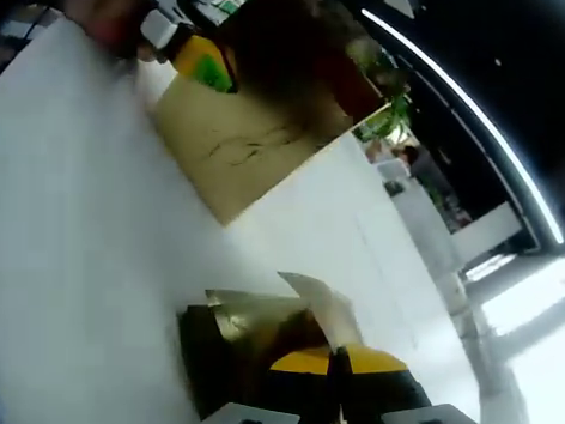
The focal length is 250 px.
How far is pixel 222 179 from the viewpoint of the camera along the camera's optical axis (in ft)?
0.626

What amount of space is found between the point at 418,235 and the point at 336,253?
902mm

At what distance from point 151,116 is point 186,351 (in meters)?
0.194

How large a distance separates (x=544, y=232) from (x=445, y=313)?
5.061 m

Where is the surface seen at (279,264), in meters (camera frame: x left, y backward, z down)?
(0.003, -0.237, 0.049)

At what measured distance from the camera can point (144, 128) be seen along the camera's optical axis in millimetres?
189

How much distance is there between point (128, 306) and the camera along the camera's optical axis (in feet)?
0.378

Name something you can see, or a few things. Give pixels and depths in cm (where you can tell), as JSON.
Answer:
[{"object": "mask packet", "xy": [317, 303]}, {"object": "potted plant", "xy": [387, 117], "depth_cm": 79.8}, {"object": "mask box", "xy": [255, 123], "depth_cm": 16.6}]

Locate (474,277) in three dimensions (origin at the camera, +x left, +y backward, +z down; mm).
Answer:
(-4294, -4420, 1454)

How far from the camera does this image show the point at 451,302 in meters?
2.216

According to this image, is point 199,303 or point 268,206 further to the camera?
point 268,206

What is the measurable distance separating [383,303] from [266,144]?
0.329 metres

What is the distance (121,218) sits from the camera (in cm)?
13.9

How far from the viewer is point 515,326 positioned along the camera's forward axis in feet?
5.493

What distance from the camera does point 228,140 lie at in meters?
0.178

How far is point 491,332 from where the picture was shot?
1971 mm

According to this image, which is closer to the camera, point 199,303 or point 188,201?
point 199,303
